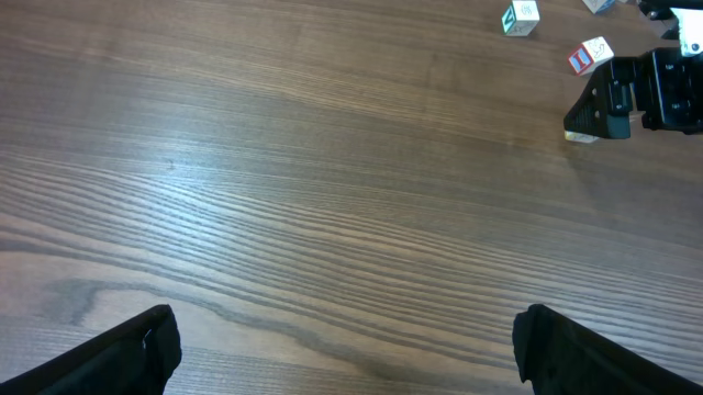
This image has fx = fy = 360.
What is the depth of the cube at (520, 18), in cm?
42.0
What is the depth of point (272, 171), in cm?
38.0
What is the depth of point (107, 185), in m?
0.362
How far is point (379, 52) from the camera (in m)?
0.432
